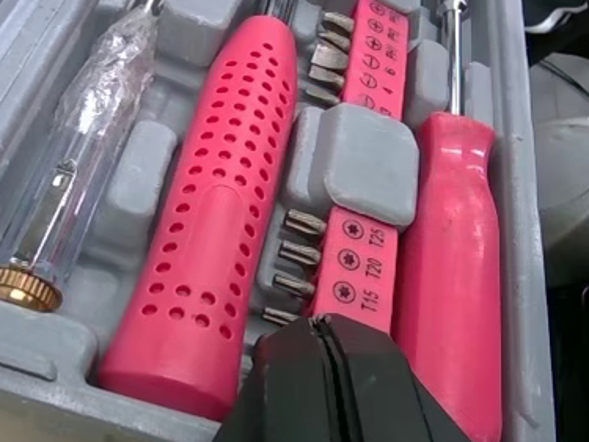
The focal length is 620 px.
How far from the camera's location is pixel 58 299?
10.0cm

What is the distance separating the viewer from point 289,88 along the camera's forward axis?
144 millimetres

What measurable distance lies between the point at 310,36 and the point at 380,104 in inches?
0.99

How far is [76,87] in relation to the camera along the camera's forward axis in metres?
0.118

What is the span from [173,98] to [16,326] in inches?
2.58

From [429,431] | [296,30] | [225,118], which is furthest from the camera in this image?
[296,30]

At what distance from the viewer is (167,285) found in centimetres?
10.4

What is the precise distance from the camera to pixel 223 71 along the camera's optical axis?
0.454 ft

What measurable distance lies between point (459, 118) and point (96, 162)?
0.294ft

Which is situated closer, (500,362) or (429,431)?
(429,431)

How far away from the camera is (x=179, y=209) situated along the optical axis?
117 millimetres

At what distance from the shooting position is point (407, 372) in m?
0.072

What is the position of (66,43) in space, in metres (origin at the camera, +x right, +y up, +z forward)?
(-0.045, 0.034, 0.122)

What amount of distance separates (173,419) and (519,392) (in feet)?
0.220

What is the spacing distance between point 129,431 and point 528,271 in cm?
9.0

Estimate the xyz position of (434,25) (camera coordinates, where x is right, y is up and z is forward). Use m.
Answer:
(0.041, 0.057, 0.192)

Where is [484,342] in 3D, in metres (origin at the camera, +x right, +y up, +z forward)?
(0.036, -0.023, 0.117)

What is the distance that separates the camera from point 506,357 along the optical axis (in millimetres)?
122

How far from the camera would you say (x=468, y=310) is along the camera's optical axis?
0.121m

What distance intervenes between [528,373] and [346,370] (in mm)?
62

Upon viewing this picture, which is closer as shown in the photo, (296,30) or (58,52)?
(58,52)

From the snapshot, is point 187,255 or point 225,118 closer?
point 187,255

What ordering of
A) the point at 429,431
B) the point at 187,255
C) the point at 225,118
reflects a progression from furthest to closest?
the point at 225,118 > the point at 187,255 > the point at 429,431
